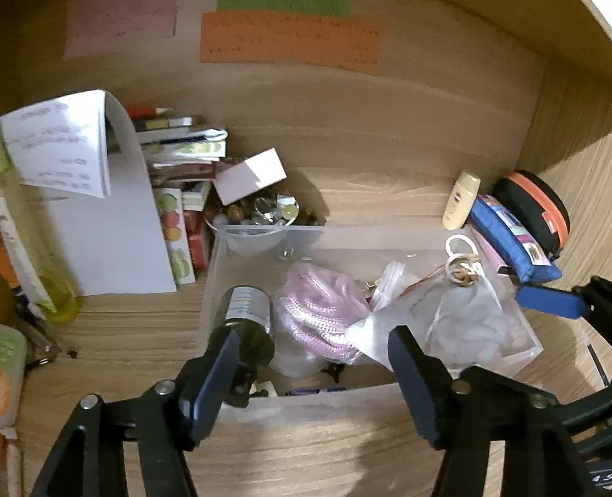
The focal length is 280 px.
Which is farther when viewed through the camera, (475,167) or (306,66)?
(475,167)

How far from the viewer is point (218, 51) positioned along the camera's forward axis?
0.795ft

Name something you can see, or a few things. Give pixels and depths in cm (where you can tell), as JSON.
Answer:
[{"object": "clear bin", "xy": [276, 409]}, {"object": "dark bottle", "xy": [245, 316], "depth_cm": 16.0}]

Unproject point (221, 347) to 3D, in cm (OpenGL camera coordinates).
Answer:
(-3.0, -3.4, -9.2)

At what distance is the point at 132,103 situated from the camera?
25.0cm

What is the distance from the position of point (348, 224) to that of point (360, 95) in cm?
19.0

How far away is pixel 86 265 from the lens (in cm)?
22.9

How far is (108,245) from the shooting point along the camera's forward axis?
0.224 meters

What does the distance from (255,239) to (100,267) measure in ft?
0.556

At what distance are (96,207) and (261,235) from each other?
15.7 centimetres

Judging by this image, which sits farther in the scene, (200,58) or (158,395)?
(200,58)

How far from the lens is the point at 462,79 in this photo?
0.301 m

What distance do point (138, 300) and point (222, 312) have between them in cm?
15.5

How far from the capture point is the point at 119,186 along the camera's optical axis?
19.1 centimetres

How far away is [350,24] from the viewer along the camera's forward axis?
0.245 m

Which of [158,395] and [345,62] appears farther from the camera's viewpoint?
[345,62]

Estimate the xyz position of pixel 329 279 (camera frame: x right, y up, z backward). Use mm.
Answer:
(20, -27, -242)

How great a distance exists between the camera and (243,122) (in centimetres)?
30.3
